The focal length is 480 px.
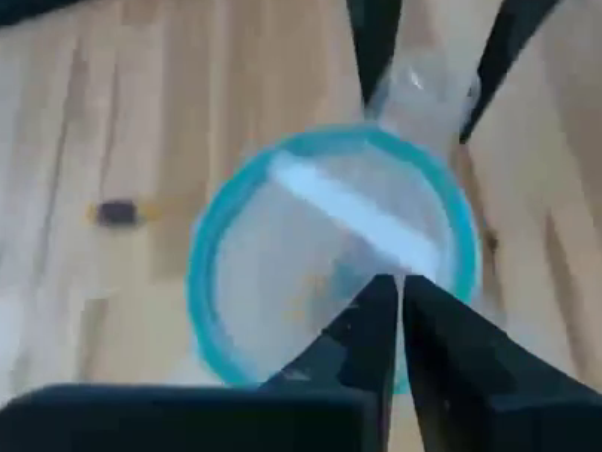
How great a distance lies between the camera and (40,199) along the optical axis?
1.317 feet

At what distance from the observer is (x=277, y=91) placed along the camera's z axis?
0.353 metres

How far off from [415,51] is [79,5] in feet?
1.132

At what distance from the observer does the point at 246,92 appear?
1.200 feet

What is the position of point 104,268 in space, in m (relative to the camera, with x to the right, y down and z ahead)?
(-0.135, 0.029, 0.352)

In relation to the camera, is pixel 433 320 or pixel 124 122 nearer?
pixel 433 320

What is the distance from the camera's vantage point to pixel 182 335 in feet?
1.016

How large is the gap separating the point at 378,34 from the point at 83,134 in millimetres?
303

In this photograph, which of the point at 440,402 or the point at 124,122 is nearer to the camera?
the point at 440,402

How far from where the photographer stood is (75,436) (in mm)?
39

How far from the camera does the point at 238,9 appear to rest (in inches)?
15.82

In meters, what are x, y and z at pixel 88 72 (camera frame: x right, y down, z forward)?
(-0.184, -0.135, 0.440)

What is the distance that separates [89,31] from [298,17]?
0.210 m

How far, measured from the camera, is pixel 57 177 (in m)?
0.404

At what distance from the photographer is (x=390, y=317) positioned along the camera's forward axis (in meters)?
0.080

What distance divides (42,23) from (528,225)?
0.486 meters

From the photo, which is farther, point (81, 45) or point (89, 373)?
point (81, 45)

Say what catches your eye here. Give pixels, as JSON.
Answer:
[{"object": "clear teal-rimmed bowl", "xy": [329, 246]}]
